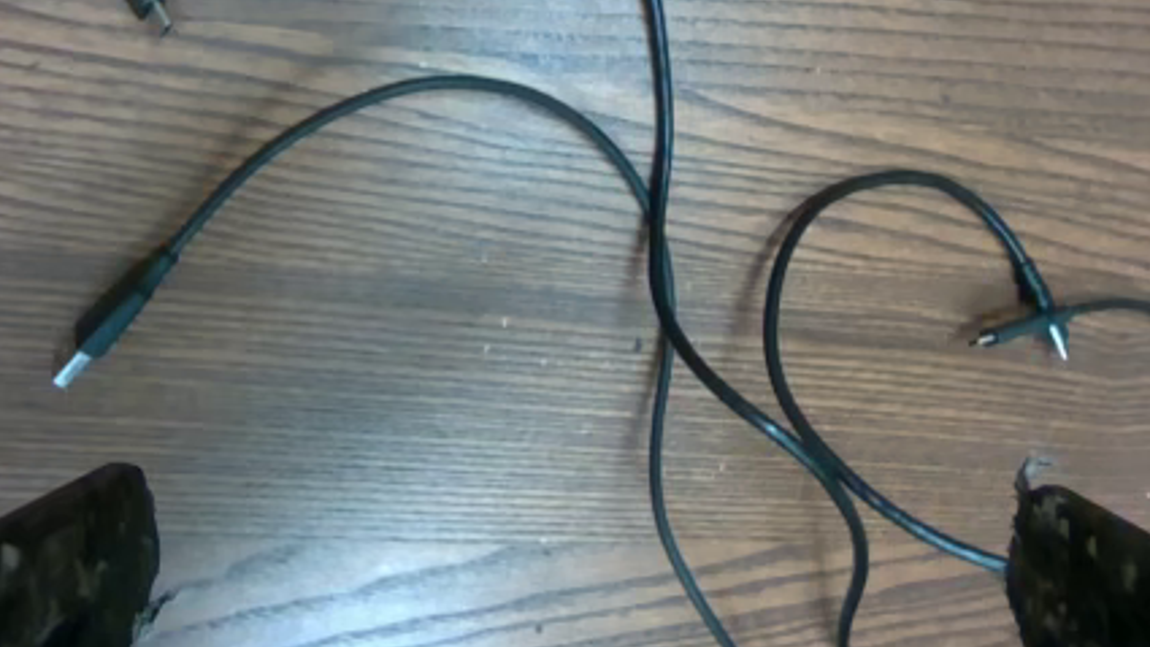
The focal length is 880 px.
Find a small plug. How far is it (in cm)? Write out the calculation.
Position in the image: (115, 312)
Opposite edges: (73, 354), (174, 252)
Apparent size = √((174 − 73)² + (354 − 252)²) = 144 px
Actual size ≈ 4.0 cm
Distance = focal length × actual size ÷ apparent size = 880 × 4.0 ÷ 144 = 24.4 cm
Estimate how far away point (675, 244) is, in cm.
30.4
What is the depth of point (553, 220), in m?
0.293
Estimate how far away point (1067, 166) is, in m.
0.336
